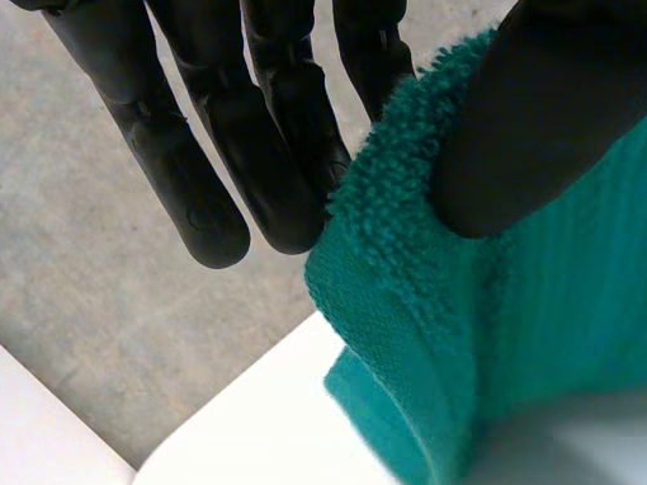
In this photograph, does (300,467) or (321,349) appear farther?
(321,349)

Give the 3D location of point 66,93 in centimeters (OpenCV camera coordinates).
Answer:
(-28.7, -16.7, 57.7)

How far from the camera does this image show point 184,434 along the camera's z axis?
0.590 metres

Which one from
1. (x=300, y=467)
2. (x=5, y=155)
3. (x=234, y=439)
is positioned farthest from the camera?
(x=5, y=155)

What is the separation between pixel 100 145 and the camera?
58.8 cm

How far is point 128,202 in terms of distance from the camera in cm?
59.8

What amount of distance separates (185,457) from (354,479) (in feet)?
0.999

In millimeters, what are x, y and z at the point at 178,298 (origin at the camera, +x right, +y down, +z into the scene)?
(-177, 69, 617)

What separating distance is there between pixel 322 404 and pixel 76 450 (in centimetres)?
32.3

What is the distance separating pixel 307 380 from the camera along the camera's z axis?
459 mm

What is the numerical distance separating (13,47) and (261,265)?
0.362m

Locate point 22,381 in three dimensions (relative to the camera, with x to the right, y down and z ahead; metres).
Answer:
(-0.333, 0.154, 0.561)

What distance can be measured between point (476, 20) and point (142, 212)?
485 mm

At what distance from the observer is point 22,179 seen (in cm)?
57.8

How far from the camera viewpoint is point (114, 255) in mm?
601

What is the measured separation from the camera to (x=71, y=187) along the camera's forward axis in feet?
1.926

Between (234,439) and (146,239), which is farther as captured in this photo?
(146,239)

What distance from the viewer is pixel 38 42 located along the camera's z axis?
56.8 centimetres

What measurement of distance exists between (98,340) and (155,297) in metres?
0.084

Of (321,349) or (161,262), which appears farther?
(161,262)

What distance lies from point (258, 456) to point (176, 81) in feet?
1.389

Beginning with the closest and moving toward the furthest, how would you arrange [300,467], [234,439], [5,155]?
[300,467] < [234,439] < [5,155]

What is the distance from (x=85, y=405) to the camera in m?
0.611
